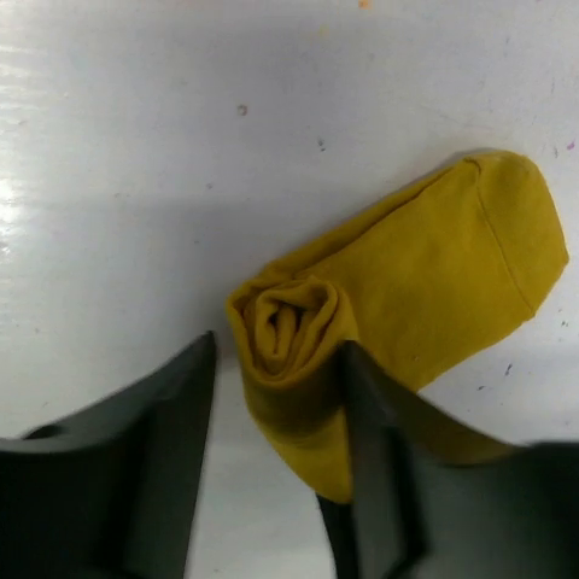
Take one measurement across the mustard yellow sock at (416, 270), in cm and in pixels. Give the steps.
Actual size ≈ 12.5 cm
Edges: (260, 427), (528, 160)
Size in the image = sqrt((528 - 260)^2 + (427 - 160)^2) = 378 px
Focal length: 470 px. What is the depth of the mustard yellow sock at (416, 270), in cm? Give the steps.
Distance from the camera = focal length * actual size / size in the image = 470 * 12.5 / 378 = 15.5 cm
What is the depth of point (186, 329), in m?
0.155
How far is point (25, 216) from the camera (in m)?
0.124
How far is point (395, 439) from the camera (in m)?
0.074
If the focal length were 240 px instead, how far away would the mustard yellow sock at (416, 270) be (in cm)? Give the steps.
Distance from the camera = focal length * actual size / size in the image = 240 * 12.5 / 378 = 7.9 cm
